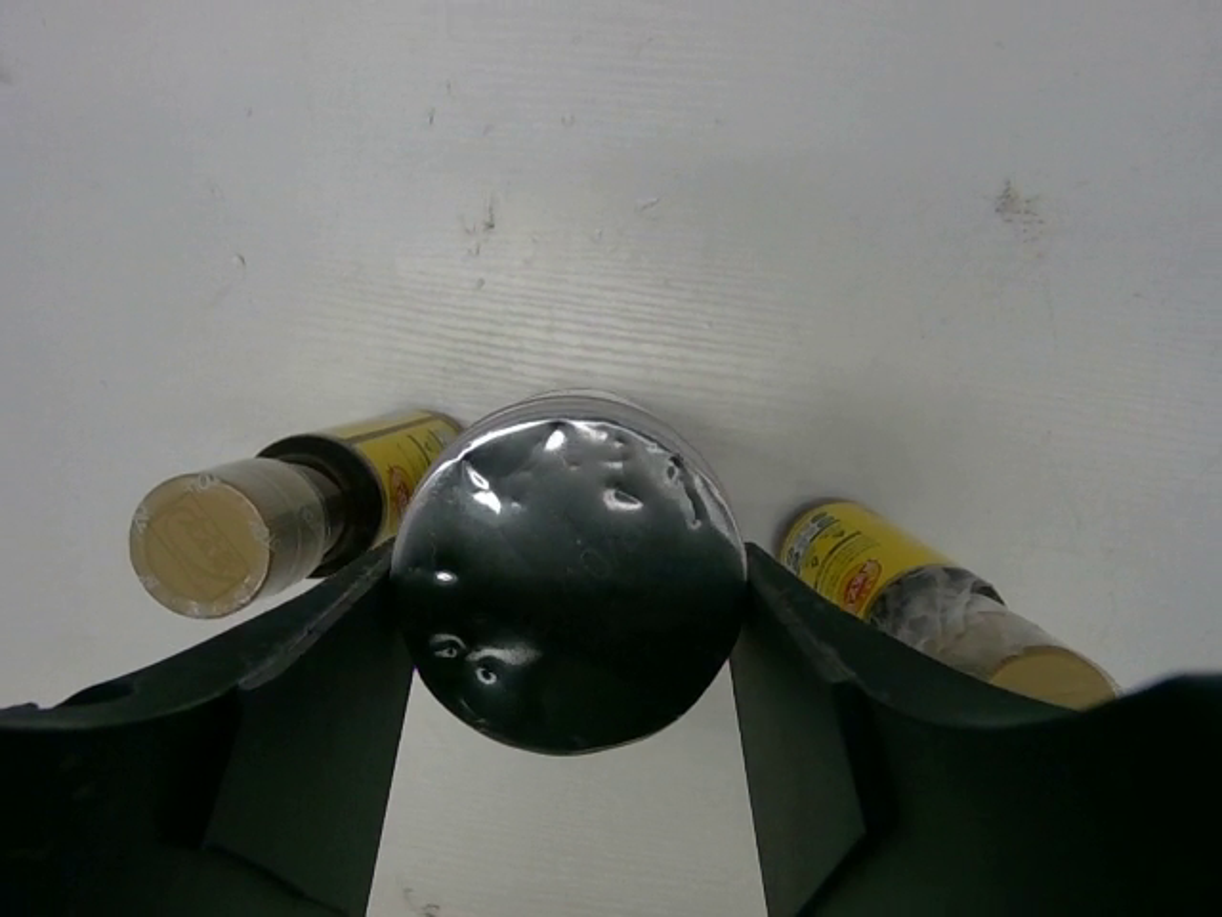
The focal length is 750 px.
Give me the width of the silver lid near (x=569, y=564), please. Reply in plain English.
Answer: 0.055 m, roughly.
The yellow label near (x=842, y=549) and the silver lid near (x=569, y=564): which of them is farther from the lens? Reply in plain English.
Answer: That would be the yellow label.
